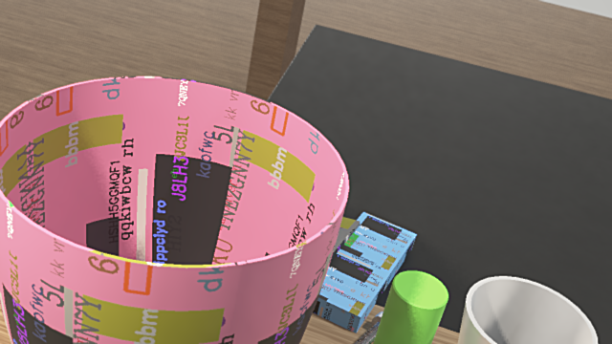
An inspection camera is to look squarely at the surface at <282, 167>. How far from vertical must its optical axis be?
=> 89 degrees
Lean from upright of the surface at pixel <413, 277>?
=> 90 degrees
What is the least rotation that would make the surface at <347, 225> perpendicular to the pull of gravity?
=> 9 degrees
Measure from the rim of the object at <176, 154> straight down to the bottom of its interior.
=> 151 millimetres
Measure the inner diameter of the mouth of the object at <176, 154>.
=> 176 millimetres
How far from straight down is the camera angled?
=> 59 degrees
